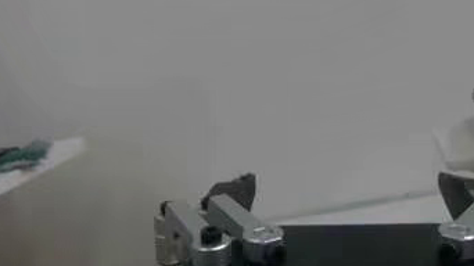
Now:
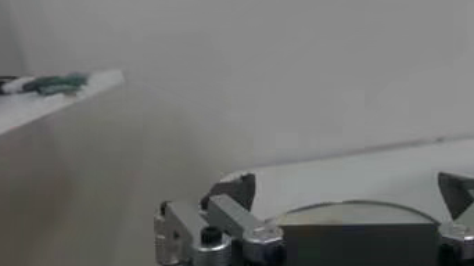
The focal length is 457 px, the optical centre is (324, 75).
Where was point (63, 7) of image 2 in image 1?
[25, 72]
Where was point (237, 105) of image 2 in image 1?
[204, 167]
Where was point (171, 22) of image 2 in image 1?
[136, 86]
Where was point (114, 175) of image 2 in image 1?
[76, 242]
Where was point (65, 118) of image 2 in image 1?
[25, 185]
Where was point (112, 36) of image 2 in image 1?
[76, 101]
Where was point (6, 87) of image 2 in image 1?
out of view
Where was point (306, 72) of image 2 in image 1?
[273, 133]
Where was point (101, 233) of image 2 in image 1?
out of view
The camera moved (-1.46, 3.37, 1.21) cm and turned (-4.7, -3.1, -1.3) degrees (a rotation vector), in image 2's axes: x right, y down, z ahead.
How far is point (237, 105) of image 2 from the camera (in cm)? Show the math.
Same point in image 1: (204, 167)
Lens distortion: small
Corrected for the turn = (204, 167) rotated by (4.7, 3.1, 1.3) degrees = (230, 125)
Shift in y = 125 - 105 = 20 px
Pixels from centre = 125 - 75 = 50 px
Depth = (focal length · move down - pixels from centre · move ahead) / shift = (457 · 3.37 - 50 · 1.21) / 20 = (1540.09 - 60.5) / 20 = 1479.59 / 20 = 74.0 cm
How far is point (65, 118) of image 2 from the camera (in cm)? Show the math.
Same point in image 1: (25, 185)
Lens distortion: small
Corrected for the turn = (25, 185) rotated by (4.7, 3.1, 1.3) degrees = (61, 137)
Shift in y = 137 - 118 = 19 px
Pixels from centre = 137 - 75 = 62 px
Depth = (focal length · move down - pixels from centre · move ahead) / shift = (457 · 3.37 - 62 · 1.21) / 19 = (1540.09 - 75.02) / 19 = 1465.07 / 19 = 77.1 cm
